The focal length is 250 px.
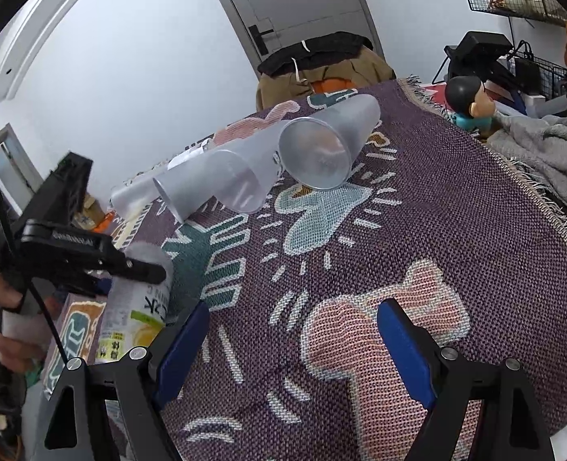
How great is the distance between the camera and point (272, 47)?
52.83 inches

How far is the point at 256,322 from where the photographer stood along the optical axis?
0.189m

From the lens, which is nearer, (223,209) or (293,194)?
(293,194)

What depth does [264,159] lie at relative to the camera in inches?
10.94

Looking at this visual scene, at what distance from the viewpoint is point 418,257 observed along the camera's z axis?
0.168 meters

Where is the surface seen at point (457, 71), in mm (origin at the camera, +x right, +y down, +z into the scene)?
(286, -269, 274)

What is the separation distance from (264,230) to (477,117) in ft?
0.997

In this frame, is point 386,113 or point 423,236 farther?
point 386,113

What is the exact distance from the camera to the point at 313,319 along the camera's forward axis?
17.0 centimetres

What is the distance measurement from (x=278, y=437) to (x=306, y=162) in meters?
0.262

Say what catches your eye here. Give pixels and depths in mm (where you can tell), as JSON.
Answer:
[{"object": "figurine", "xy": [468, 99], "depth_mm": 208}, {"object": "grey towel", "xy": [551, 160]}, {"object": "cloth", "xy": [429, 241], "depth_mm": 171}]

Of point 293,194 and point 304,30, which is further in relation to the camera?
point 304,30

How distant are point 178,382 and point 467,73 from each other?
51.0 centimetres

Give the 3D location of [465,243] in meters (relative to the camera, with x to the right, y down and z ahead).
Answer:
(0.141, 0.009, 0.156)

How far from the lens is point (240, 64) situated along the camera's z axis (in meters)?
1.423

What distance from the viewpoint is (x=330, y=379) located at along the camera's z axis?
13.6cm

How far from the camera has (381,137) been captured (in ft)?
1.048

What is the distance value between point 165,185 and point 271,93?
0.844 meters
